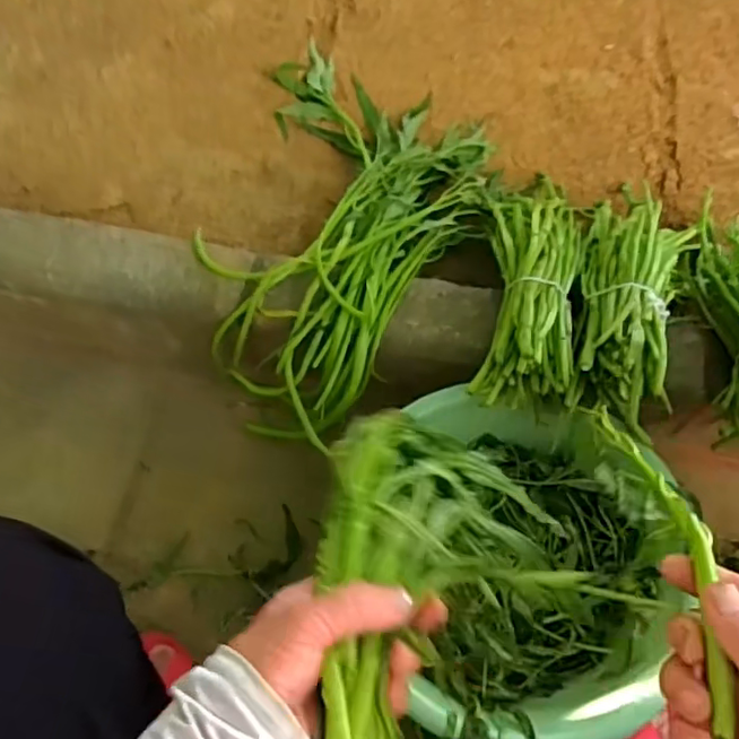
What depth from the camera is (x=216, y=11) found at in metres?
1.05

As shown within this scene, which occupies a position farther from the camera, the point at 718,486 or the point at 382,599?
the point at 718,486

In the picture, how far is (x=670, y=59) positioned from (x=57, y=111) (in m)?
0.90

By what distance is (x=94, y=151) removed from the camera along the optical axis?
2.987ft

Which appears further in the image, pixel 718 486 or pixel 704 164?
pixel 704 164

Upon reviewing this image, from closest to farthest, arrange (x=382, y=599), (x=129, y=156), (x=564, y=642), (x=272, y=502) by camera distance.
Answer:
(x=382, y=599)
(x=564, y=642)
(x=272, y=502)
(x=129, y=156)

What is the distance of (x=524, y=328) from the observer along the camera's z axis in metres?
0.65

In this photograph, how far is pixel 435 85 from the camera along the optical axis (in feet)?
3.20

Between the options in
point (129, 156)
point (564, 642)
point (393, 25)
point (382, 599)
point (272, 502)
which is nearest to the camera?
point (382, 599)

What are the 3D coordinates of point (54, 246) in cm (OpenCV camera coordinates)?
(-35.9, -14.0, 76.4)

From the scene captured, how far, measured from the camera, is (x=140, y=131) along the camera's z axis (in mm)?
930

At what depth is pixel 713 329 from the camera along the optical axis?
2.405ft

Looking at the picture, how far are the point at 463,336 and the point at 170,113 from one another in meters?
0.56

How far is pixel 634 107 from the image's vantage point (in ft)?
3.17

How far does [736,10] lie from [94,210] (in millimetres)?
1020

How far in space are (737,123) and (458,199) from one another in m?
0.46

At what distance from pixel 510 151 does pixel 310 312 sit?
39.6cm

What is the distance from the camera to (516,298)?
2.191ft

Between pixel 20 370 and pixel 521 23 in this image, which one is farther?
pixel 521 23

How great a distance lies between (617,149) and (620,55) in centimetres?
19.0

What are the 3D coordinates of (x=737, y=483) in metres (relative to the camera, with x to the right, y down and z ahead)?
(0.433, 0.134, 0.789)

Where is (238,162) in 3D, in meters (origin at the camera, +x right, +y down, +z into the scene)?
(-0.176, -0.280, 0.905)

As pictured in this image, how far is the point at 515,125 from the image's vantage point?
946 mm
